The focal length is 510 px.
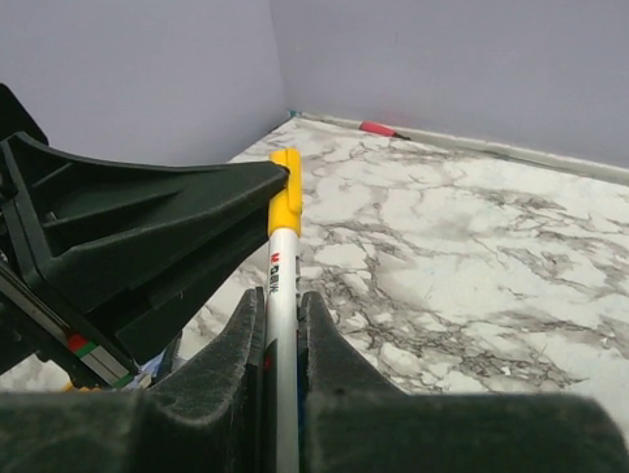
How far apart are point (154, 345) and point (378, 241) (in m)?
0.39

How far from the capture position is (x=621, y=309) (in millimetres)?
430

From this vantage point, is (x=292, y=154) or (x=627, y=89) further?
(x=627, y=89)

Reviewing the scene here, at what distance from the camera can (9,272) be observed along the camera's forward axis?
0.471 feet

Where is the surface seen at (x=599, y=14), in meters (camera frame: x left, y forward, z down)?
(-0.297, 0.528, -0.231)

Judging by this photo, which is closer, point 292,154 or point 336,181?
point 292,154

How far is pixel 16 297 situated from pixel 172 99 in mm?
582

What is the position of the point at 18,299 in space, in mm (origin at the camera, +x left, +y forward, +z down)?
(86, 147, 18)

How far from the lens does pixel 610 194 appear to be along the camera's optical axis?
556 mm

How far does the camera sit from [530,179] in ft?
1.97

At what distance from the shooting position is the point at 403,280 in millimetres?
493

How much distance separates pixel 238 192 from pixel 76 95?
1.632ft

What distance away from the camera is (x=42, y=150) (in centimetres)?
19.5

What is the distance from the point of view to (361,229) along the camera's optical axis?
0.56 m

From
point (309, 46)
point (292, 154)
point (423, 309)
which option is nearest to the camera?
point (292, 154)

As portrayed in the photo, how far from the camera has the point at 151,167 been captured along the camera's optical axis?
18.7 centimetres

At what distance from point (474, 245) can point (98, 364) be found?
1.389 ft

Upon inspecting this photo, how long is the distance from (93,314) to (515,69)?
1.949 feet

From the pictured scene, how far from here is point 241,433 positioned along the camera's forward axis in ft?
0.25

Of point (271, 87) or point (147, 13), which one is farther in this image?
point (271, 87)

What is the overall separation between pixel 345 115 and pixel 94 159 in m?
0.66

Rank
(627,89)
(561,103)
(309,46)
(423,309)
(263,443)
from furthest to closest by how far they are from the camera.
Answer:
(309,46), (561,103), (627,89), (423,309), (263,443)

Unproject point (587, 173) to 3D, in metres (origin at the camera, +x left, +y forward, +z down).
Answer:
(-0.326, 0.606, -0.074)
